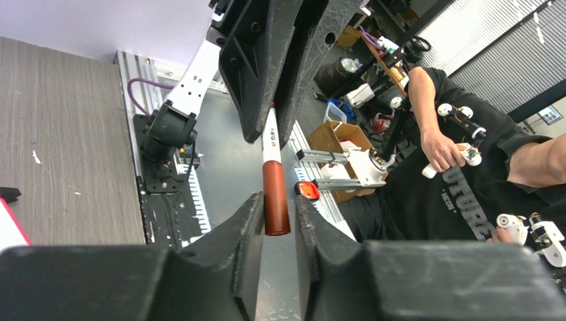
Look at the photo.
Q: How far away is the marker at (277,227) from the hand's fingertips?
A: 20 millimetres
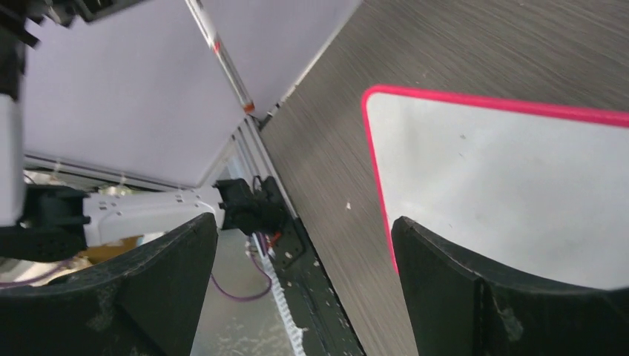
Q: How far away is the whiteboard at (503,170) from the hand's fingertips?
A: 154 millimetres
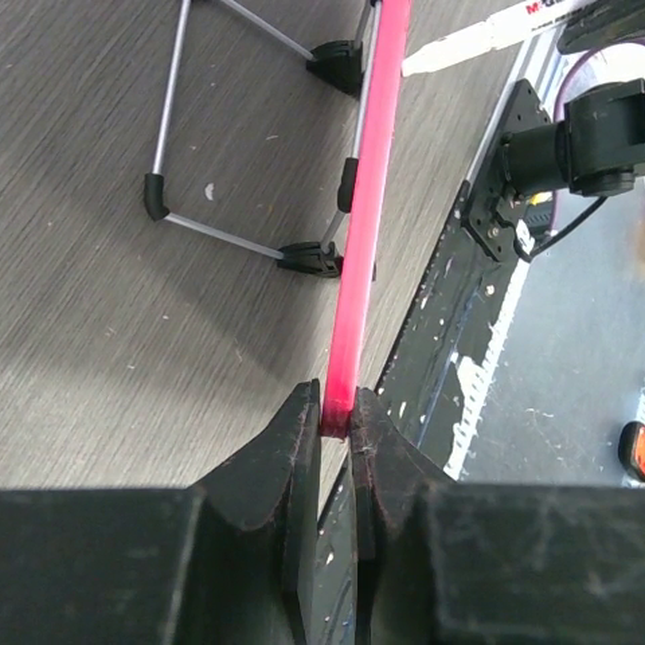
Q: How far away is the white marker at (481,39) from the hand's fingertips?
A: 114 millimetres
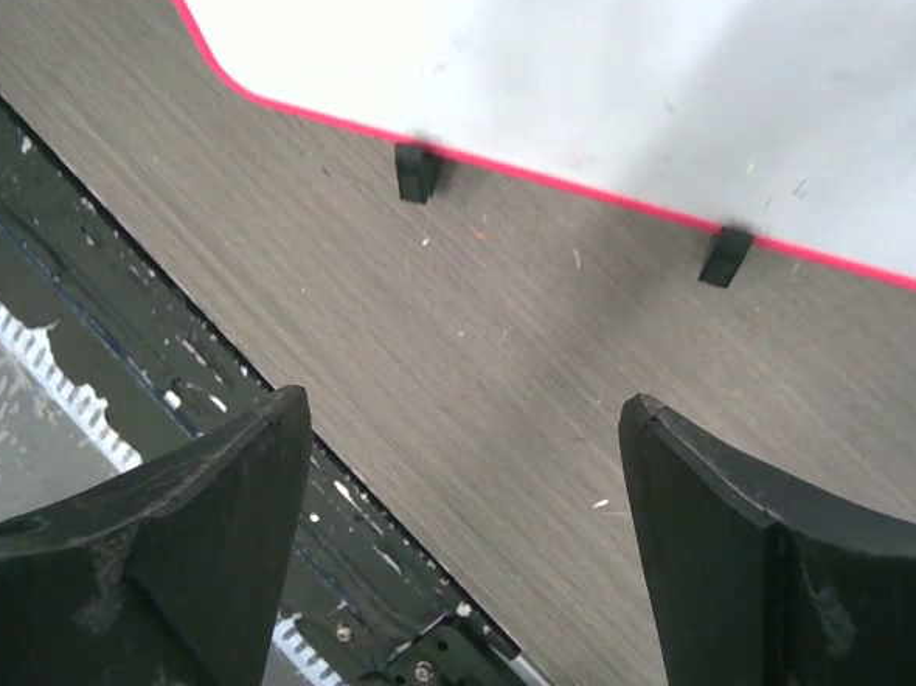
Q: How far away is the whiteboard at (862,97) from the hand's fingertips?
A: 152 millimetres
